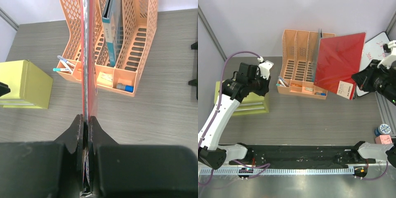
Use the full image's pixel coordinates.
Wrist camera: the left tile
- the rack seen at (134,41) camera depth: 690 millimeters
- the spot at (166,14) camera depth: 690 millimeters
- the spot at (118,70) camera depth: 587 millimeters
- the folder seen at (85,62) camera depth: 97 millimeters
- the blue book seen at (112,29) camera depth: 416 millimeters
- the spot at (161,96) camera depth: 598 millimeters
